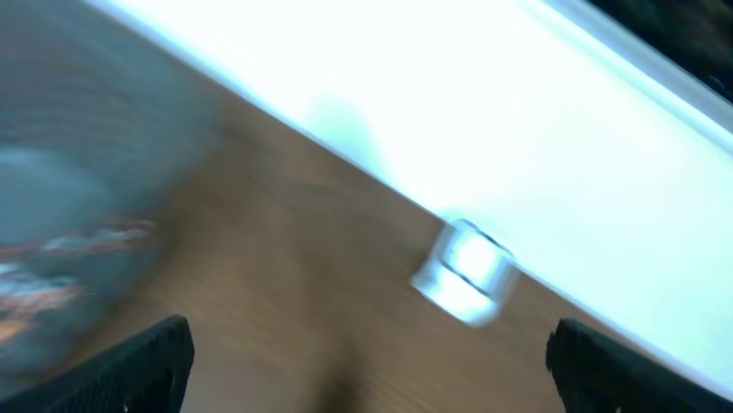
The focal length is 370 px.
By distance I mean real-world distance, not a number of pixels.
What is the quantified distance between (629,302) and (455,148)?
0.40 meters

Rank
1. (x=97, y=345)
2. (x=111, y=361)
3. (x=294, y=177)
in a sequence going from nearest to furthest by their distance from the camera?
(x=111, y=361) → (x=97, y=345) → (x=294, y=177)

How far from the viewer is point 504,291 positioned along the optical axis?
24.64 inches

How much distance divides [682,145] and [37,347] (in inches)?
28.08

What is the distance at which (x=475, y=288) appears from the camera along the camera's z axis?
55.0 cm

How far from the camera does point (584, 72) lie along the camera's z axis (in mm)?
414

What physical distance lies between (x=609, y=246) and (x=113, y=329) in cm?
66.9

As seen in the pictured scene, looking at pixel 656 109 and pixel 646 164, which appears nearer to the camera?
pixel 656 109

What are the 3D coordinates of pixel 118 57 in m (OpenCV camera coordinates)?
(-0.401, -0.237, 0.587)

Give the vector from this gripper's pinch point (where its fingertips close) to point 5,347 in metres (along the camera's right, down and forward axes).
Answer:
(-0.335, 0.095, 0.245)

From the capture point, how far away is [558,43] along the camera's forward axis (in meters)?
0.41

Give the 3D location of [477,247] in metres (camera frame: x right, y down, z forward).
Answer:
(0.163, 0.061, 0.567)

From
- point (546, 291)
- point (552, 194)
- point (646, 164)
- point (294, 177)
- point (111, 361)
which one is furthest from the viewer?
point (546, 291)

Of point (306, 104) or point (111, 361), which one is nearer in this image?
point (111, 361)

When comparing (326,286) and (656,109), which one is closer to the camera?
(656,109)

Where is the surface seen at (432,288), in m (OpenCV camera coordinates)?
(0.099, 0.130, 0.594)

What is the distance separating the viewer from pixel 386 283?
573 mm

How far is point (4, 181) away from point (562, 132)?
0.67 m

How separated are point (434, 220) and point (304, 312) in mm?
287

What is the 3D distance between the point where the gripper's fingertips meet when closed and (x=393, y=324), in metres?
0.47

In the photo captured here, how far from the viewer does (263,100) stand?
25.87 inches

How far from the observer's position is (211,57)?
0.65 m

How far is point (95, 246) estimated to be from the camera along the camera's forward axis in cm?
43.3

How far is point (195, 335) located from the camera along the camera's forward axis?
1.458 feet

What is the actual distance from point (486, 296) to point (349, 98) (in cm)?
36.4

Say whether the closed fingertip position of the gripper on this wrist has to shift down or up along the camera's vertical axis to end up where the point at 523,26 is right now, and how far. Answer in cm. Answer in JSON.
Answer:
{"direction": "up", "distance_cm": 23.2}

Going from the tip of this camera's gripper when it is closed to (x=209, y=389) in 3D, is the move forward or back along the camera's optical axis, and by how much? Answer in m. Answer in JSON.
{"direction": "forward", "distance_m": 0.328}
